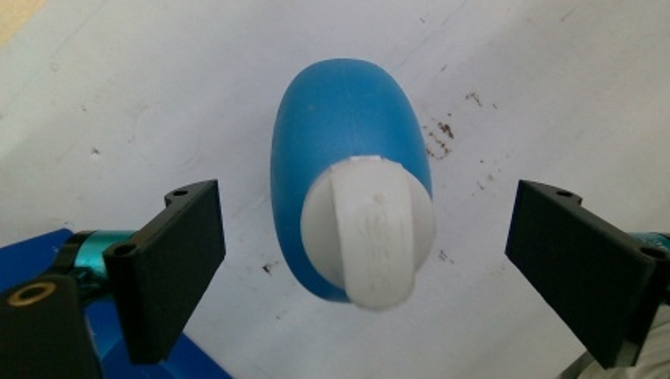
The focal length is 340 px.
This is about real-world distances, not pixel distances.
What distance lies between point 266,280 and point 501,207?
20.1cm

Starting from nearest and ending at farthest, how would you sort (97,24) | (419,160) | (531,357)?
1. (419,160)
2. (97,24)
3. (531,357)

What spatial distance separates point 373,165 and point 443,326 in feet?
0.843

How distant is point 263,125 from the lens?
0.260m

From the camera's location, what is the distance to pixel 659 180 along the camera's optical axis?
28.7 cm

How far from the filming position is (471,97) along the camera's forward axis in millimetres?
268

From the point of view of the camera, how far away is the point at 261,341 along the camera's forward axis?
0.924 ft

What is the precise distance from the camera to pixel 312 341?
285mm

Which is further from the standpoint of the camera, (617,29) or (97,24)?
(617,29)

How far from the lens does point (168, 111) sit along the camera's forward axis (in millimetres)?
254

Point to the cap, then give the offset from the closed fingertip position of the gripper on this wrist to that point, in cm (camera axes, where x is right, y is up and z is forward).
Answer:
[372, 232], offset (-0.2, -0.2, -4.2)

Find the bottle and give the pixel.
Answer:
(348, 158)

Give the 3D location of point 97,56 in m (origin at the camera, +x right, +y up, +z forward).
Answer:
(-0.172, 0.097, 0.246)

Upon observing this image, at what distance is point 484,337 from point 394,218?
0.279 meters

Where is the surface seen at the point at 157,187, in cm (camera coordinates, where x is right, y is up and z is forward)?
(-13.5, 0.2, 26.0)

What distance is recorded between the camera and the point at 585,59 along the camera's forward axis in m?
0.270

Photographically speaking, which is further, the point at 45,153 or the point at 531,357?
the point at 531,357

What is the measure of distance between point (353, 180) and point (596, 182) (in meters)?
0.297

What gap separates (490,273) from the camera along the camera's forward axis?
28.7 cm
